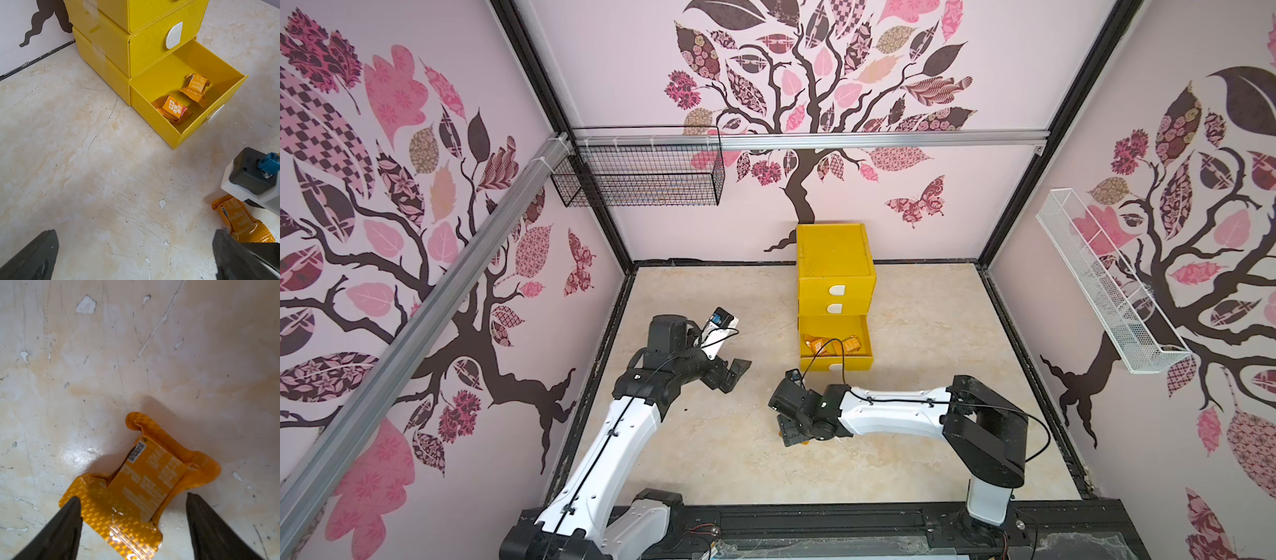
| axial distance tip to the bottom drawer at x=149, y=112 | 24 centimeters |
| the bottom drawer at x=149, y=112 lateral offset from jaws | 3 centimeters right |
